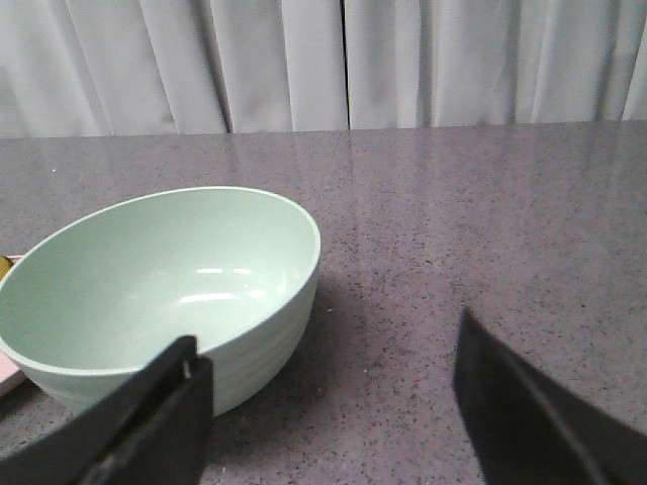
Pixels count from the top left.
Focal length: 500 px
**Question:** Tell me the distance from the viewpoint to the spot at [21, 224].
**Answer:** About 23.3 inches.

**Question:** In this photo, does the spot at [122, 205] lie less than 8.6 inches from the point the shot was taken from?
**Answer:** No.

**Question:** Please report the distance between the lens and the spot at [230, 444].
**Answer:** About 12.1 inches.

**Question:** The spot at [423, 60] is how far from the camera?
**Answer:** About 28.3 inches.

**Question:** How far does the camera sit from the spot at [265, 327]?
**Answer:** About 10.1 inches.

